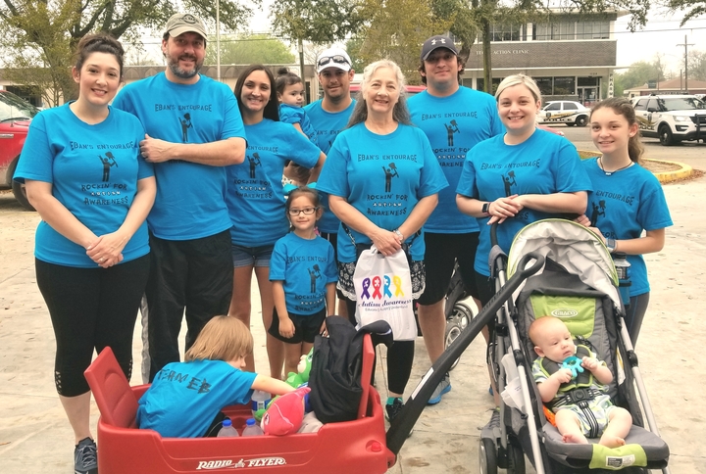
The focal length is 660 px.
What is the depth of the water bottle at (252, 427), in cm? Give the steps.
Opposite edges: (241, 433), (263, 433)
True size ≈ 9.3 cm
Size in the image = 263 − 241 = 22 px
Distance = focal length × true size / size in the image = 660 × 9.3 / 22 = 279.0 cm
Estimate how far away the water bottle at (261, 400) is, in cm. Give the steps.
Opposite edges: (255, 390), (255, 414)
True size ≈ 10.9 cm
Size in the image = 414 − 390 = 24 px
Distance = focal length × true size / size in the image = 660 × 10.9 / 24 = 299.8 cm
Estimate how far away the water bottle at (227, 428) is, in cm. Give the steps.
Opposite edges: (216, 435), (239, 435)
True size ≈ 9.3 cm
Size in the image = 239 − 216 = 23 px
Distance = focal length × true size / size in the image = 660 × 9.3 / 23 = 266.9 cm
